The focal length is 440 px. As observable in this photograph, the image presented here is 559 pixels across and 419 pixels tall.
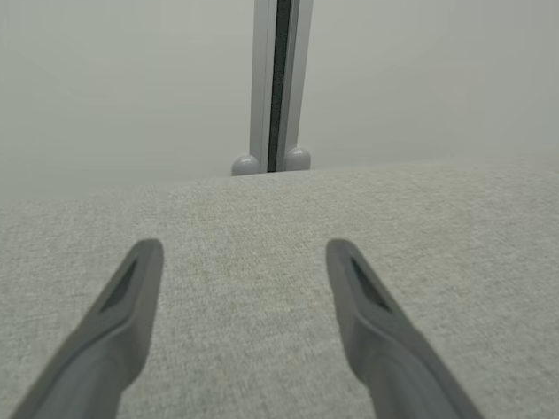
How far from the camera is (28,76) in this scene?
467 millimetres

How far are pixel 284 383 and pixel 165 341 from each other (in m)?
0.042

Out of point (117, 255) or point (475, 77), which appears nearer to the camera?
point (117, 255)

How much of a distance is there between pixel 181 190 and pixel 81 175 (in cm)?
34.5

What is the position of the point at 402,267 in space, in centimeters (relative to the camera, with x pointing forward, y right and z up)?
(18.5, 5.2, -2.5)

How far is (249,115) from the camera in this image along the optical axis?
22.95 inches

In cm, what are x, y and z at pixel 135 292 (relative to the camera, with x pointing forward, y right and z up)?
(8.4, -2.9, -1.7)

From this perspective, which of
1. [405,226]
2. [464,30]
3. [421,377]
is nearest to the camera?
[421,377]

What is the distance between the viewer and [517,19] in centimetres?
65.4

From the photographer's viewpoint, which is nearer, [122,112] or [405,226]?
[405,226]

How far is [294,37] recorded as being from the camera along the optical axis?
571 millimetres

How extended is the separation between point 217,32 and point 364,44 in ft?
0.684

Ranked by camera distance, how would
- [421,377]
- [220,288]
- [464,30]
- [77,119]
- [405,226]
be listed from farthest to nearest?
[464,30]
[77,119]
[405,226]
[220,288]
[421,377]

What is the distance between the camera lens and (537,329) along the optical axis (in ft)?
0.506

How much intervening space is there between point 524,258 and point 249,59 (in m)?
0.436

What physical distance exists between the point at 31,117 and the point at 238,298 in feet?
1.464

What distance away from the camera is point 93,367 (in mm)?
68

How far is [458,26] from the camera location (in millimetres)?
631

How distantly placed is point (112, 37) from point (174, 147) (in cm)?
15.0

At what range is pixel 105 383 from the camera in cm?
6.9

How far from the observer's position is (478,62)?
671 mm

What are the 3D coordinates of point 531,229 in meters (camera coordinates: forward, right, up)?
(0.220, 0.126, -0.010)
